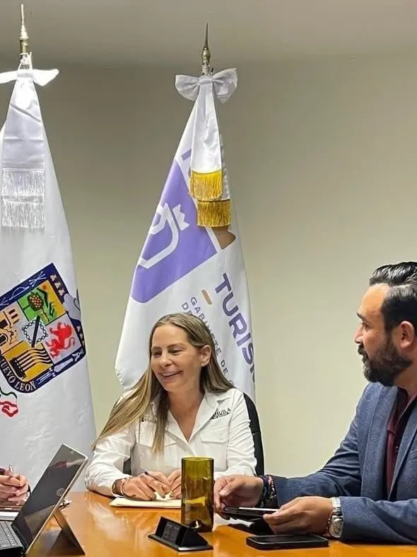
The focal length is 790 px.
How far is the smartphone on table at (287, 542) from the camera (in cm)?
160.4
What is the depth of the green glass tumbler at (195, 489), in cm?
172.2
